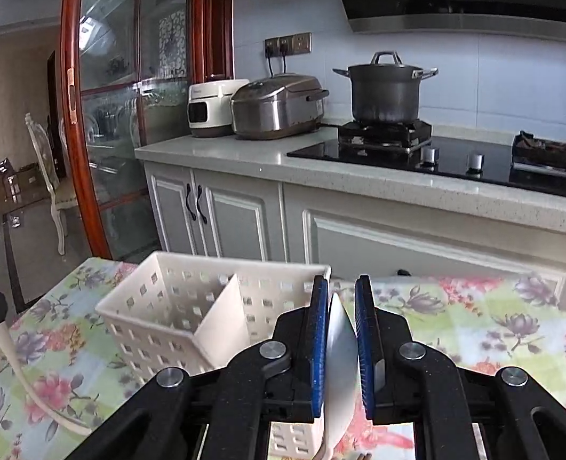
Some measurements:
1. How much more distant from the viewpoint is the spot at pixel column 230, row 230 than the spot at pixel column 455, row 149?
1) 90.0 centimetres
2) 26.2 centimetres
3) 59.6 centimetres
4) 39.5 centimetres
2
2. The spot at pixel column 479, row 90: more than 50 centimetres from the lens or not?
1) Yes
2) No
1
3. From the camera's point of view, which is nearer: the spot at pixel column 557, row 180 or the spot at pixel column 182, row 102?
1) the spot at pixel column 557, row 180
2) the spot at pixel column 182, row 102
1
